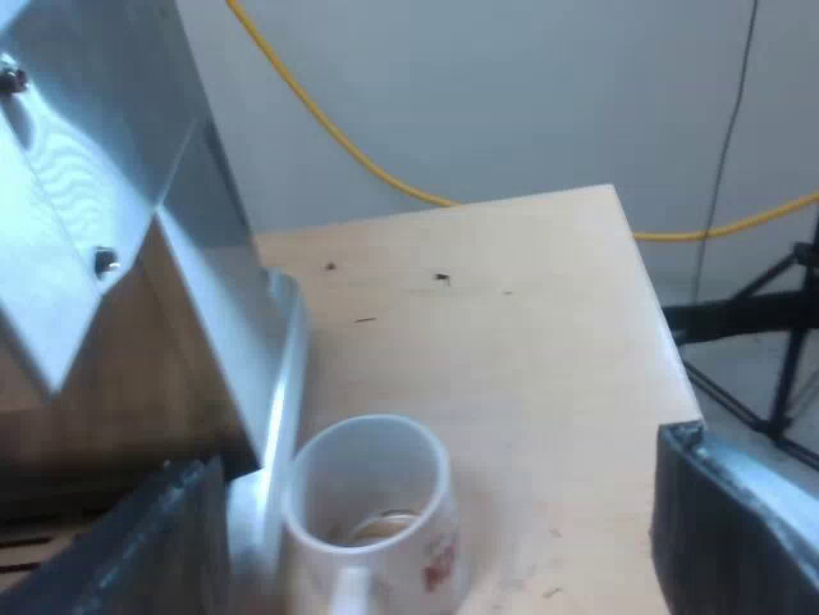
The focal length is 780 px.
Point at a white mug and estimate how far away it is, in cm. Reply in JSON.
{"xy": [371, 513], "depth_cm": 42.8}
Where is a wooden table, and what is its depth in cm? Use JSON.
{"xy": [512, 347], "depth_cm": 55.7}
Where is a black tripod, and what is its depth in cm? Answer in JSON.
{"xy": [768, 320], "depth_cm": 123.9}
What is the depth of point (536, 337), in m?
0.561
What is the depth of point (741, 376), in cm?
136.5
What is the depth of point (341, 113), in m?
0.925
